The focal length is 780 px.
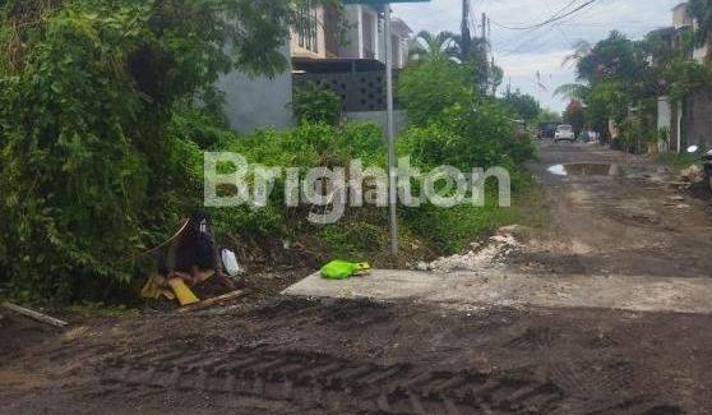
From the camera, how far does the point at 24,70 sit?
6.52 metres

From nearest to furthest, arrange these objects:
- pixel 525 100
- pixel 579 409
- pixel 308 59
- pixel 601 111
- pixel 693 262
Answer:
pixel 579 409 < pixel 693 262 < pixel 308 59 < pixel 601 111 < pixel 525 100

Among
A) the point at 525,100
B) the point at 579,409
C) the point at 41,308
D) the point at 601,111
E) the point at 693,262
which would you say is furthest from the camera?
the point at 525,100

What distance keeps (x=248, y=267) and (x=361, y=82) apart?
1070cm

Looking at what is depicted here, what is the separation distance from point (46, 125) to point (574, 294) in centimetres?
474

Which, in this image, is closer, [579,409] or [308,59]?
[579,409]

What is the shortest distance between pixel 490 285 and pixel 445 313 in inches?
45.1

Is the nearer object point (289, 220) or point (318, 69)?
point (289, 220)

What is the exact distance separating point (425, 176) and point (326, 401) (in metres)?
7.90

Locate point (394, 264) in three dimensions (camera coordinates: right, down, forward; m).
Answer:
(0.43, 0.63, 8.50)

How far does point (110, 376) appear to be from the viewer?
5048 mm

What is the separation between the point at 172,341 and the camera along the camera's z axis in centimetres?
574

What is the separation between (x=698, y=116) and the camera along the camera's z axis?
29.0m

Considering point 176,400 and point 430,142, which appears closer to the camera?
point 176,400

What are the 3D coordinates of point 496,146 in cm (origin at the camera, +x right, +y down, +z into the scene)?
(301, -131, 1653)

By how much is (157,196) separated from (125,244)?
3.82ft

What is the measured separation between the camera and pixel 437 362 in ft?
16.6

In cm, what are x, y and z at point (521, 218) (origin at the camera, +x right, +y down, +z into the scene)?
(263, 18, 1235)

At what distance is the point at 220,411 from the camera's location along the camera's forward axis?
4.39 m

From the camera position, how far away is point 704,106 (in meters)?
28.1

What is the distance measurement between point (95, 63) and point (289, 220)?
3357mm

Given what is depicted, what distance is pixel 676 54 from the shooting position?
37919 millimetres

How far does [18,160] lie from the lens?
6563mm
